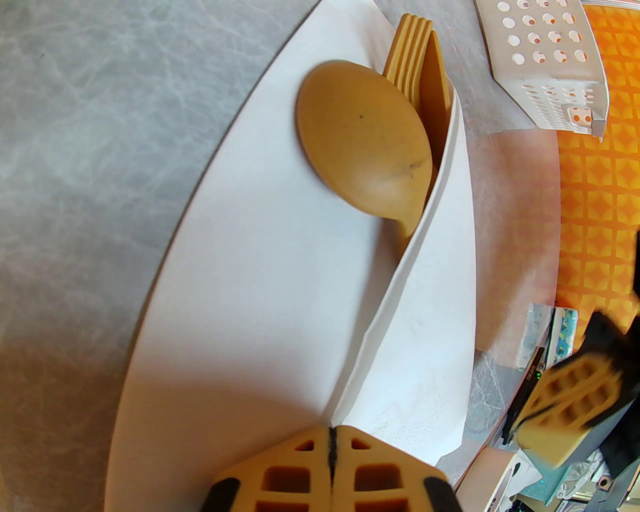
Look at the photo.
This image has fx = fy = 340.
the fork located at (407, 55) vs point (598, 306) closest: The fork located at (407, 55).
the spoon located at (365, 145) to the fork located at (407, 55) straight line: 0.04 m.
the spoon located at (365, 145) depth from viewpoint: 0.07 m.
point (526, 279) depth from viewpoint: 0.28 m.
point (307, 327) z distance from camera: 0.08 m.
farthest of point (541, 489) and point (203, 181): Point (541, 489).
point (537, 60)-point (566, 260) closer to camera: Point (537, 60).
